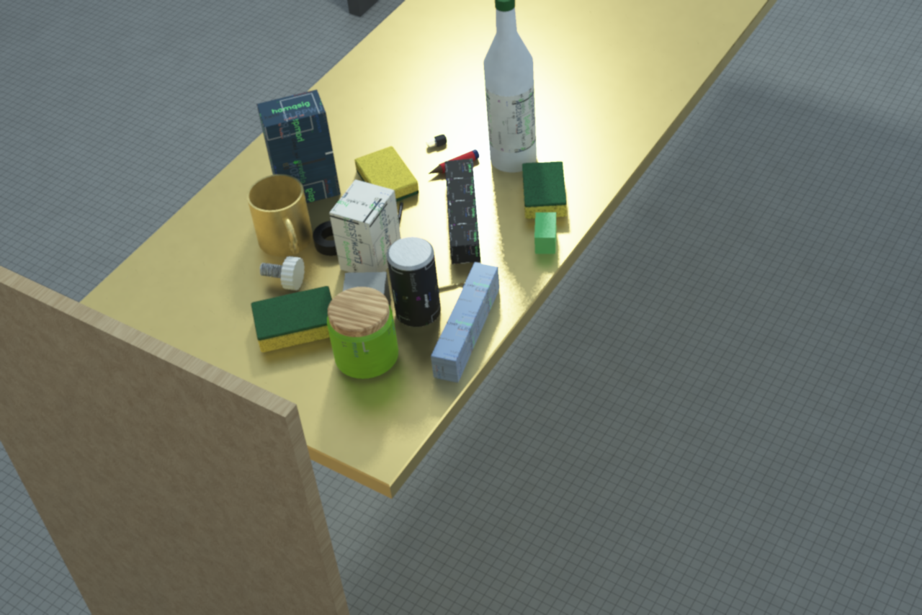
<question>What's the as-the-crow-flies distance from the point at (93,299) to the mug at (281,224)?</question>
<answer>30 centimeters.</answer>
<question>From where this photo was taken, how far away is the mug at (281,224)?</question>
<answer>195 centimeters.</answer>
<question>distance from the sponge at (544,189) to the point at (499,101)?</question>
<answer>15 centimeters.</answer>
